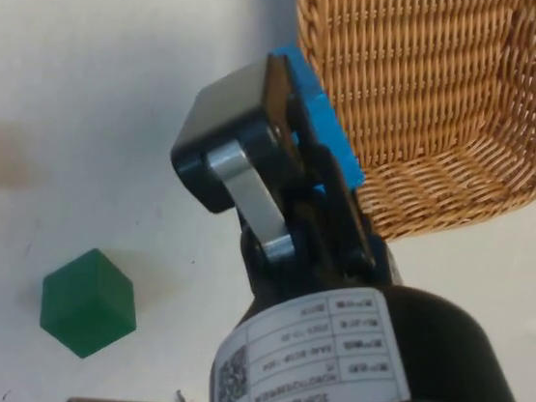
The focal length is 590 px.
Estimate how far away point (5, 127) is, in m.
0.37
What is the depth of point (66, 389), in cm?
54.1
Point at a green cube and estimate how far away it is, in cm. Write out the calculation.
Location: (88, 296)
Endpoints: (45, 330), (129, 280)
Apparent size = sqrt((129 - 45)^2 + (330 - 280)^2) = 98 px
Physical size ≈ 7.5 cm
Depth = focal length * physical size / apparent size = 590 * 7.5 / 98 = 45.2 cm
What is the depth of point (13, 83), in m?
0.36
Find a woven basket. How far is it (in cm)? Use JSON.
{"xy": [421, 56], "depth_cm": 38.1}
